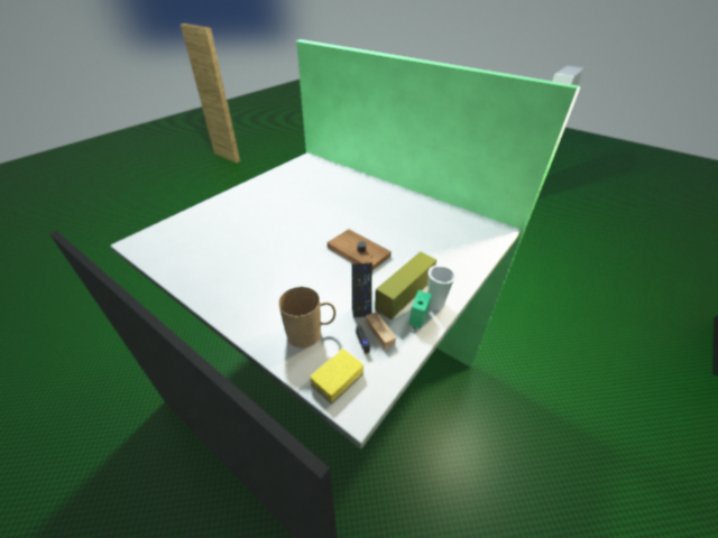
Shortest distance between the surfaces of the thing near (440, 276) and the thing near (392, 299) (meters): 0.025 metres
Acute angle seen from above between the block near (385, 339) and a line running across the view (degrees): 61 degrees
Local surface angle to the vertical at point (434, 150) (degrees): 0 degrees
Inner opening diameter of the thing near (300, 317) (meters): 0.095 metres
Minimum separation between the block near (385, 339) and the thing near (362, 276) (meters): 0.013 metres
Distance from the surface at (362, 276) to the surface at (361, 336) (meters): 0.149 metres
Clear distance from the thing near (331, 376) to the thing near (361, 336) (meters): 0.039 metres
